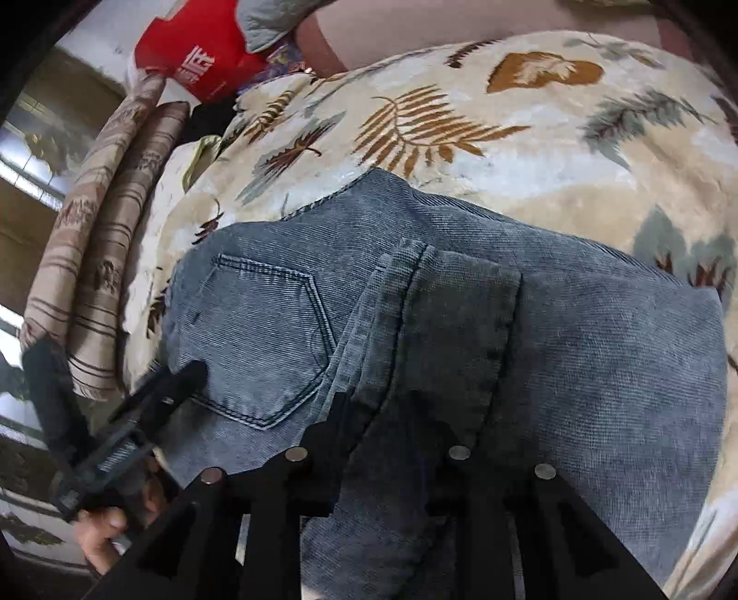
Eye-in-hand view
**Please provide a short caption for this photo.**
Folded grey denim on leaf-patterned bedding

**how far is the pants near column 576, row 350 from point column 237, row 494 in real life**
About 12.7 cm

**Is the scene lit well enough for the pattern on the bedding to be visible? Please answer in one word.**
Yes

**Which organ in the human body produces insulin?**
The pancreas

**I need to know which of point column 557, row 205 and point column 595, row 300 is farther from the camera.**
Point column 557, row 205

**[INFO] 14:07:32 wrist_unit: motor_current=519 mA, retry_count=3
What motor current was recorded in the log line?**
The recorded motor current was 519 mA.

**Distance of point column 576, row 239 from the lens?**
About 10.4 cm

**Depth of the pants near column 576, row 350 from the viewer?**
About 9.0 cm

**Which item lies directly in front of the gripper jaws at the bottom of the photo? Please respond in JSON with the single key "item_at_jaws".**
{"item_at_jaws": "grey denim pants"}

